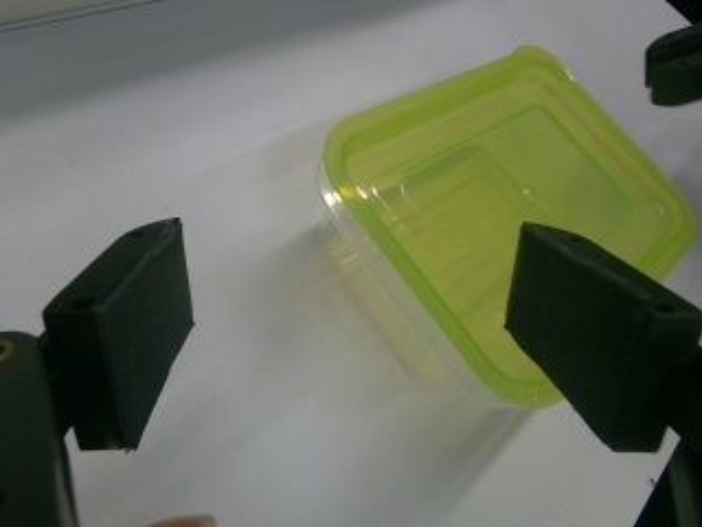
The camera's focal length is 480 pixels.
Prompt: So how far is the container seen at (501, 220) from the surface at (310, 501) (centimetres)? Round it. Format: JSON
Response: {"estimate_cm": 15}

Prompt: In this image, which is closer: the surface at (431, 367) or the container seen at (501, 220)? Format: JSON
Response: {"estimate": "surface at (431, 367)"}

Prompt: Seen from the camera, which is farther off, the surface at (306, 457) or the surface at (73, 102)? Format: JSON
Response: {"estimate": "surface at (73, 102)"}

